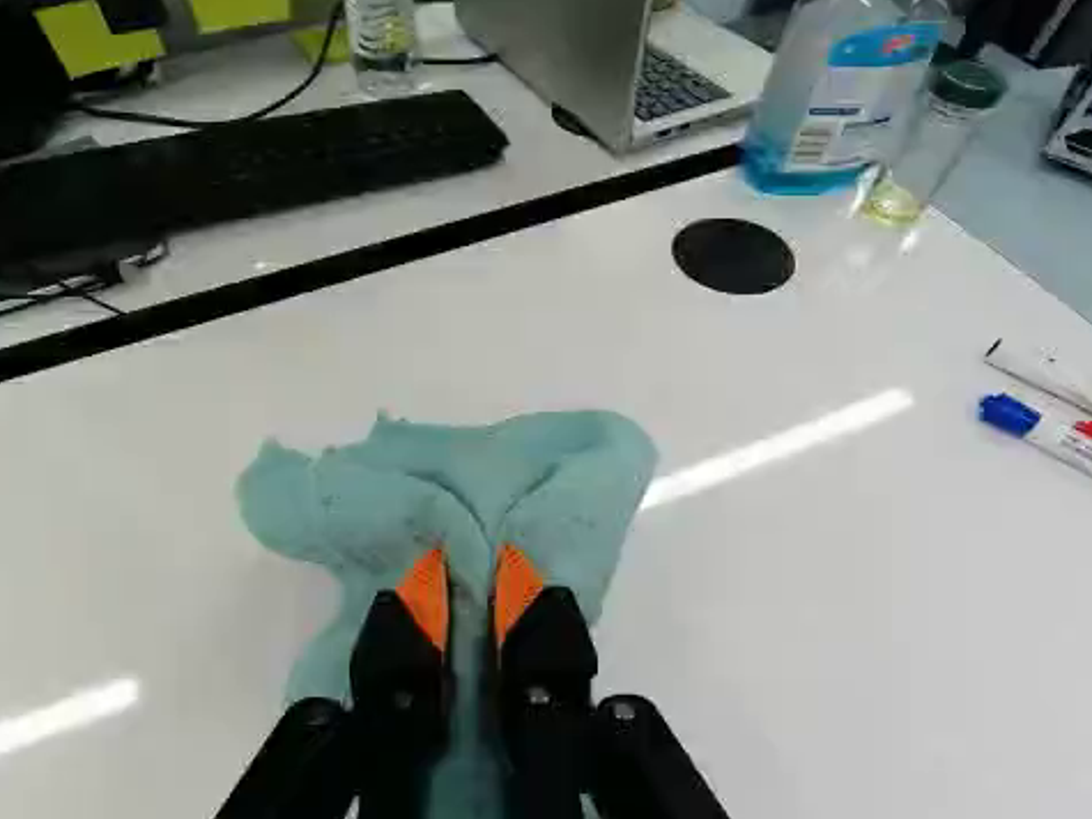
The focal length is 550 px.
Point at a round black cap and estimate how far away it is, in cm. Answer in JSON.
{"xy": [734, 258], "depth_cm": 41.7}
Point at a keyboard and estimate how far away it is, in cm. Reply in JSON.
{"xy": [247, 178], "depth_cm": 42.5}
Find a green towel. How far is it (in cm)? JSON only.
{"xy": [350, 509], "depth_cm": 18.1}
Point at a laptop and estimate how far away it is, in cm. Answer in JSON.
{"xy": [557, 12], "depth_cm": 45.8}
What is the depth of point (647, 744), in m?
0.115
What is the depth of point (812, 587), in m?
0.285
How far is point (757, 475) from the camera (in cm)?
32.0
